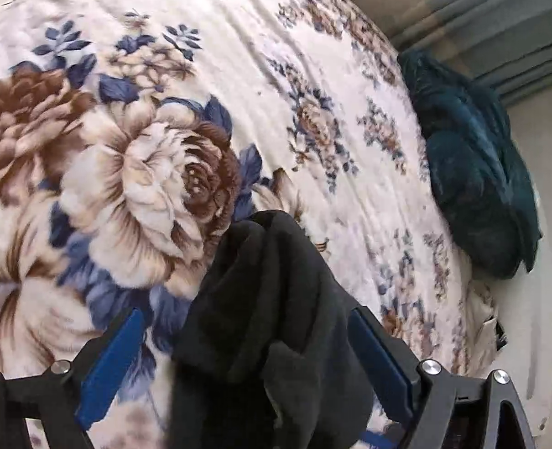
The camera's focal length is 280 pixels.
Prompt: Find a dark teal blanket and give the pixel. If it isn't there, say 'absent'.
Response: x=470, y=175

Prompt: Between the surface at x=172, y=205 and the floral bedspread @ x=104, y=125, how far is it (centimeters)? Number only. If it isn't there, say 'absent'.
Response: 10.0

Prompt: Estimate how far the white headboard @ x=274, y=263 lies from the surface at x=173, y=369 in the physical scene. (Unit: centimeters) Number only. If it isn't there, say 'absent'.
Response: absent

